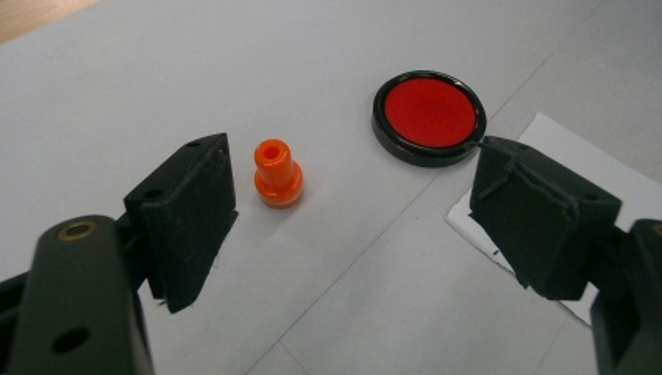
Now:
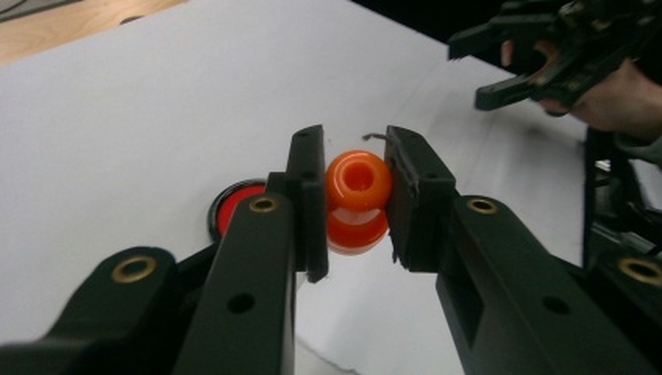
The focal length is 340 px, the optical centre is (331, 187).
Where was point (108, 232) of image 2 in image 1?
[278, 112]
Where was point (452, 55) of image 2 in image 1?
out of view
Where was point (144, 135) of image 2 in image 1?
[305, 25]
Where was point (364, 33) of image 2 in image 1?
out of view
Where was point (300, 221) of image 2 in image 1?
on the gripper
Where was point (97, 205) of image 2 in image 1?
[267, 87]
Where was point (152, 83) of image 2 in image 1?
out of view
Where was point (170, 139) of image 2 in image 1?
[330, 30]
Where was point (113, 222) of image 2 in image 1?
[281, 104]
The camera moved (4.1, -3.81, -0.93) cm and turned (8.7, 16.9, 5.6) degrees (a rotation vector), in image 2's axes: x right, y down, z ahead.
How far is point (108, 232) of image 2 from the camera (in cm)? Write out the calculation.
Match in image 1: (278, 112)
Lens distortion: small
With the camera's turn undone = (278, 112) rotated by (-8.7, -16.9, -5.6) degrees = (164, 171)
Parallax in y = 171 - 232 = -61 px
Pixels from centre = 171 - 187 = -16 px
Depth = (focal length * move down - pixels from centre * move ahead) / parallax = (340 * (-3.81) - (-16) * (-0.93)) / (-61) = (-1295.4 - 14.88) / (-61) = -1310.28 / (-61) = 21.5 cm
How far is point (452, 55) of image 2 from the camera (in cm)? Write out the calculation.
Match in image 1: out of view, so can't triangulate
Depth ~ 31.5 cm
